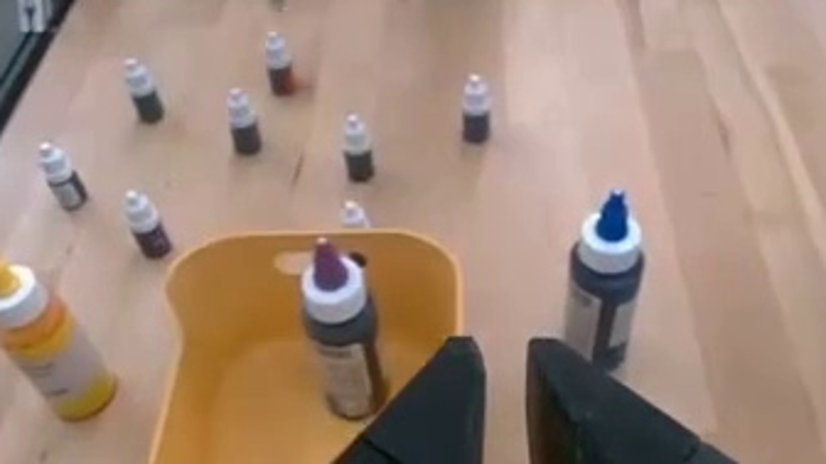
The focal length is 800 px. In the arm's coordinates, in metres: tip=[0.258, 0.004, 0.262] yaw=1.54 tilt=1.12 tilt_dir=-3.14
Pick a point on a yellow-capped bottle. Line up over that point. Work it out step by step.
Yellow-capped bottle: pixel (40, 335)
Going straight down, the gripper lands: below the picture
Offset right in the picture ~ -0.204 m
Offset up in the picture ~ 0.170 m
Picture right, in the arm's axes = (cos(yaw), sin(yaw)) = (cos(1.54), sin(1.54)) = (0.031, 1.000)
Picture up, in the arm's axes = (-sin(yaw), cos(yaw)) = (-1.000, 0.031)
Move = offset right * picture right + offset up * picture up = -0.204 * (0.031, 1.000) + 0.170 * (-1.000, 0.031) = (-0.176, -0.199) m
Goal = tip + move = (0.258, 0.004) + (-0.176, -0.199) = (0.082, -0.195) m
Length of the move = sqrt((-0.176)**2 + (-0.199)**2) = 0.266 m
Lined up before moving (within 0.02 m)? 0.266 >= 0.02, so no
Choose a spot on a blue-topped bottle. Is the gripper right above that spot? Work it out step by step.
Blue-topped bottle: pixel (608, 249)
Going straight down, the gripper lands: below the picture
Offset right in the picture ~ 0.061 m
Offset up in the picture ~ 0.189 m
Picture right, in the arm's axes = (cos(yaw), sin(yaw)) = (cos(1.54), sin(1.54)) = (0.031, 1.000)
Picture up, in the arm's axes = (-sin(yaw), cos(yaw)) = (-1.000, 0.031)
Move = offset right * picture right + offset up * picture up = 0.061 * (0.031, 1.000) + 0.189 * (-1.000, 0.031) = (-0.187, 0.067) m
Goal = tip + move = (0.258, 0.004) + (-0.187, 0.067) = (0.071, 0.071) m
Length of the move = sqrt((-0.187)**2 + 0.067**2) = 0.199 m
Lined up (within 0.02 m)? 0.199 >= 0.02, so no
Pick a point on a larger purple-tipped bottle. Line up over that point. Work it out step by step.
Larger purple-tipped bottle: pixel (340, 310)
Going straight down, the gripper lands: below the picture
Offset right in the picture ~ -0.059 m
Offset up in the picture ~ 0.162 m
Picture right, in the arm's axes = (cos(yaw), sin(yaw)) = (cos(1.54), sin(1.54)) = (0.031, 1.000)
Picture up, in the arm's axes = (-sin(yaw), cos(yaw)) = (-1.000, 0.031)
Move = offset right * picture right + offset up * picture up = -0.059 * (0.031, 1.000) + 0.162 * (-1.000, 0.031) = (-0.164, -0.054) m
Goal = tip + move = (0.258, 0.004) + (-0.164, -0.054) = (0.094, -0.050) m
Length of the move = sqrt((-0.164)**2 + (-0.054)**2) = 0.173 m
Lined up before moving (within 0.02 m)? 0.173 >= 0.02, so no
